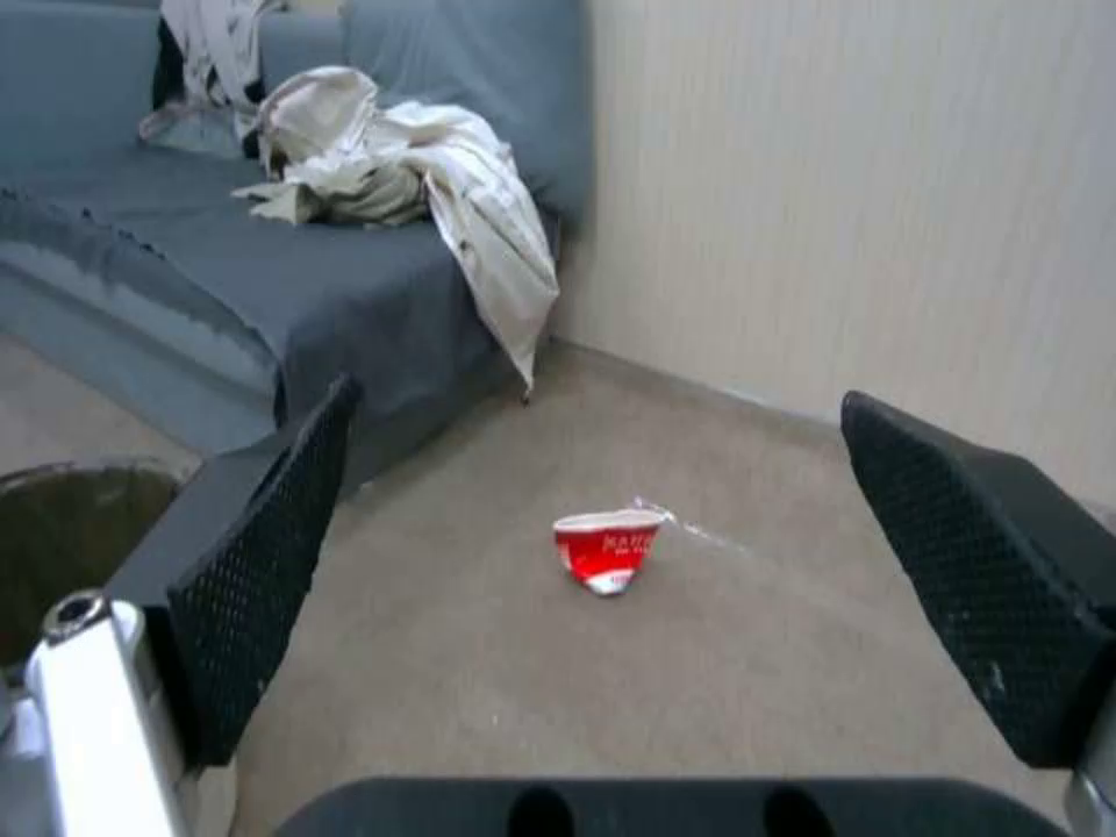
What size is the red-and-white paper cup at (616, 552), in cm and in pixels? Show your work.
True size ≈ 12.5 cm
Edges: (562, 559), (649, 548)
Size in the image = √((649 − 562)² + (559 − 548)²) = 88 px
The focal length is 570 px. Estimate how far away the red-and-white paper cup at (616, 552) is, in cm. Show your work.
Depth = focal length × true size / size in the image = 570 × 12.5 / 88 = 81.0 cm
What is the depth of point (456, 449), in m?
1.07
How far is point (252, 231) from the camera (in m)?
0.99
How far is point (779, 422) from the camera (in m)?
1.19
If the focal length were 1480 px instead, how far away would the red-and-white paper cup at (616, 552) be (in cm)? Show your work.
Depth = focal length × true size / size in the image = 1480 × 12.5 / 88 = 210.2 cm
